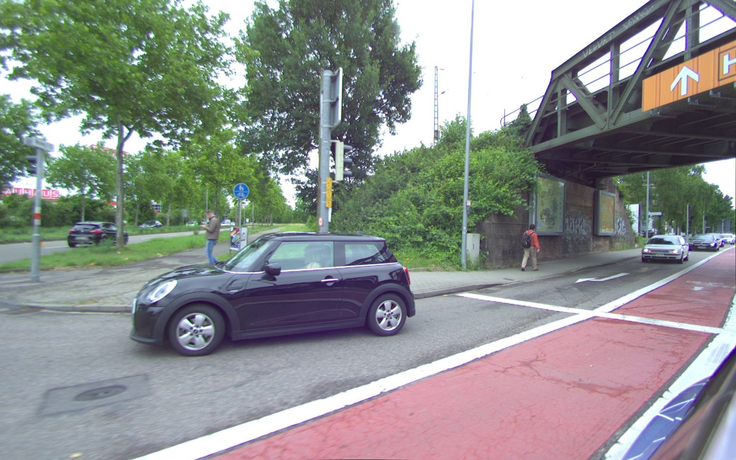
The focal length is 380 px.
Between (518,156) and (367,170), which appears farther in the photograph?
(367,170)

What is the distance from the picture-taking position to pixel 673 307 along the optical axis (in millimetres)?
7473

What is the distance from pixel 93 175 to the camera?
46.6 metres

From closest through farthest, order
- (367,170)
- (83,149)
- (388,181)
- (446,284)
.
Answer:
1. (446,284)
2. (388,181)
3. (367,170)
4. (83,149)

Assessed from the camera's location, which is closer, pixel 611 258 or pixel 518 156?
pixel 518 156

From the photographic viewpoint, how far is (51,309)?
6.78 meters

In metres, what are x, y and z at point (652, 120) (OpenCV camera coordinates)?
(10.89, -3.79, 14.33)

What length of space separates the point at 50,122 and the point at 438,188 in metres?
14.3

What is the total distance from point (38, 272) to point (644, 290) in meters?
16.5

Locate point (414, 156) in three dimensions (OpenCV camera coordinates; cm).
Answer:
(280, -360, 2072)

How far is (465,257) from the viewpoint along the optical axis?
13.3 metres

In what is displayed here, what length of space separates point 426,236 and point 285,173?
390 inches

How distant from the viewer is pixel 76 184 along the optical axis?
141 feet

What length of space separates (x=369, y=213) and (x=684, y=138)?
49.5 feet

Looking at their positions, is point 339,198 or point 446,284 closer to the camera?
point 446,284

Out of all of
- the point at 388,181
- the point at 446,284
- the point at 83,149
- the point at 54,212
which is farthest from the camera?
the point at 54,212

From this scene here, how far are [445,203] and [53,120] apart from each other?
578 inches

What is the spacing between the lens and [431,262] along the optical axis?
13078mm

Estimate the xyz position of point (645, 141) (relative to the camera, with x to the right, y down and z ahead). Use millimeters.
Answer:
(13022, -3740, 17533)

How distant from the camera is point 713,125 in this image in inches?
582

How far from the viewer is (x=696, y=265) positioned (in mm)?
17602

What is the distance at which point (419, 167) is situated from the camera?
20.3 metres

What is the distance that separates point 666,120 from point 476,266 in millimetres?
9099
